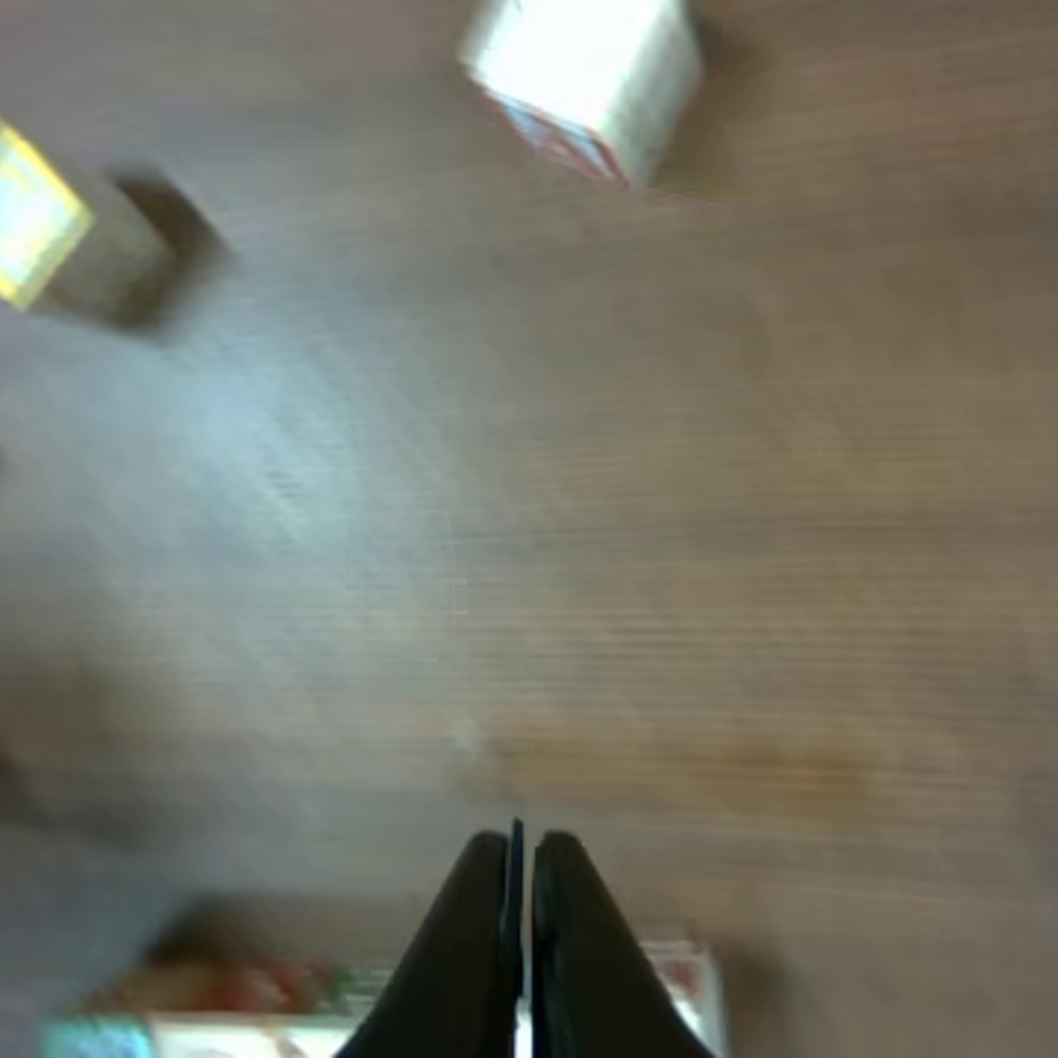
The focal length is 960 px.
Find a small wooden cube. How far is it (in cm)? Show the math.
Pixel: (60, 245)
Endpoints: (0, 292), (88, 178)
Apparent span = √((88 - 0)² + (292 - 178)²) = 144 px
Actual span ≈ 3.3 cm
Depth = focal length · actual span / apparent span = 960 · 3.3 / 144 = 22.0 cm
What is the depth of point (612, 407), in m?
0.206
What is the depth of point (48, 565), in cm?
24.8
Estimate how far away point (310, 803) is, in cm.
22.7
